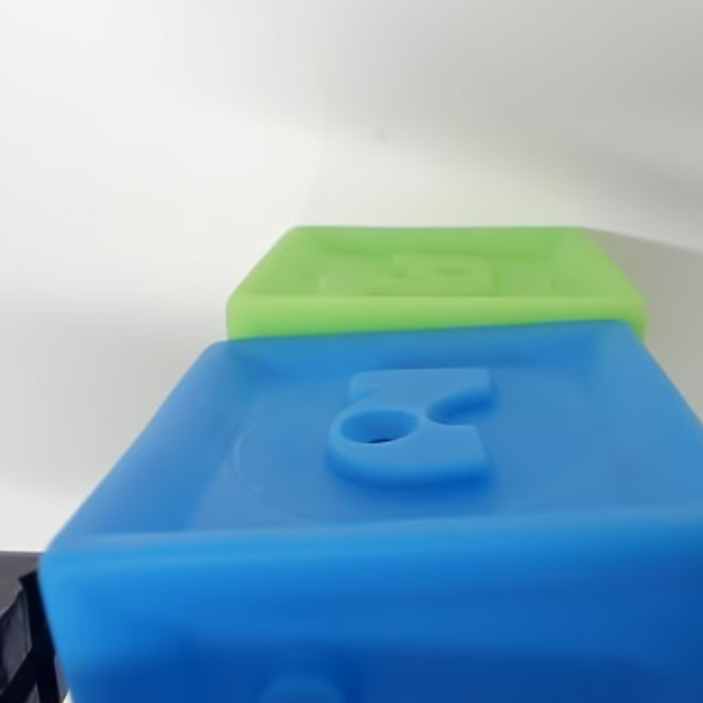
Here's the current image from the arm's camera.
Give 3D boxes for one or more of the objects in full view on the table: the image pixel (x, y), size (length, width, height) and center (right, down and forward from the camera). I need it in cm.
- green plastic box: [313, 279], [5.5, 0.7, 5.5], [1.4, -1.4, 14.3] cm

